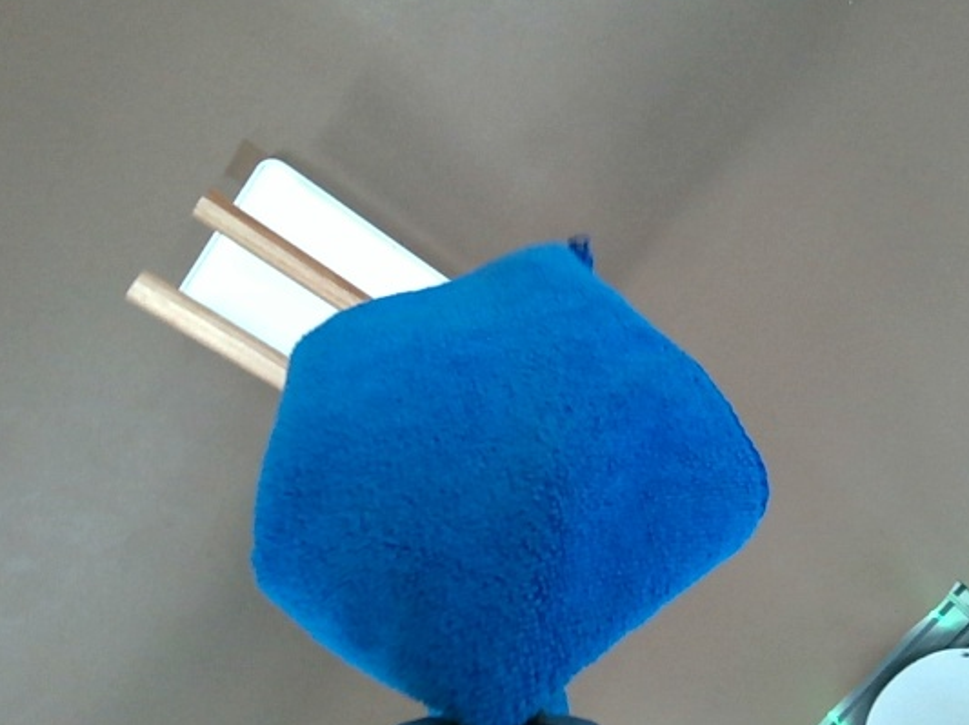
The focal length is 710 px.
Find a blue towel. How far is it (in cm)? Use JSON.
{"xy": [502, 467], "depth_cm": 14.5}
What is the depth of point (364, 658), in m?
0.132
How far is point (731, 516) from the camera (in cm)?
15.5
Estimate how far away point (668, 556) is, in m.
0.148
